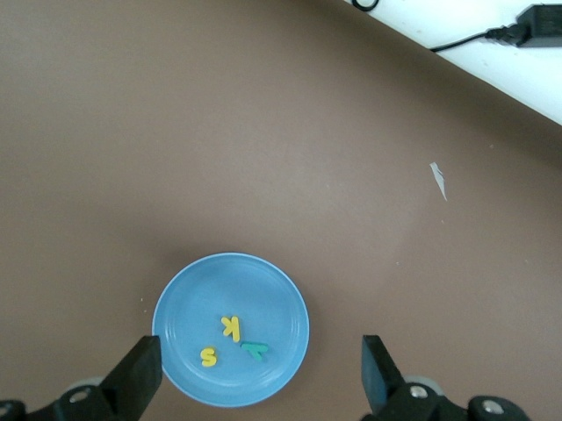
**How far is the spot at <256, 286> located from the spot at <311, 167>, in meters? Roughly is fine. Answer in a sentence.**
The direct distance between the spot at <256, 286> and the spot at <311, 167> works out to 0.17 m.

**Guess how far the spot at <256, 286> is from the lens. (Unit: meters) Roughly is fine. Answer in a sentence.**
The range from the camera to the spot at <256, 286> is 0.45 m.

**Quick sanity check: the spot at <124, 262> more than 0.7 m out from the camera?**
No.

**So how far away from us is the spot at <320, 155> in this picture, in meters? Roughly is fine. Tell me briefly.**
The camera depth at the spot at <320, 155> is 0.46 m.

**What is the Euclidean distance between the spot at <320, 155> and the spot at <178, 375>, in meters? Roughly is fine. Answer in a sentence.**
The actual distance between the spot at <320, 155> and the spot at <178, 375> is close to 0.34 m.

**Depth to the spot at <449, 89>, please. (Unit: meters) Roughly is fine. Tell me briefly.**
The depth of the spot at <449, 89> is 0.47 m.

**Say the depth of the spot at <178, 375>. (Unit: meters) Roughly is fine. Answer in a sentence.**
From the lens, the spot at <178, 375> is about 0.43 m away.

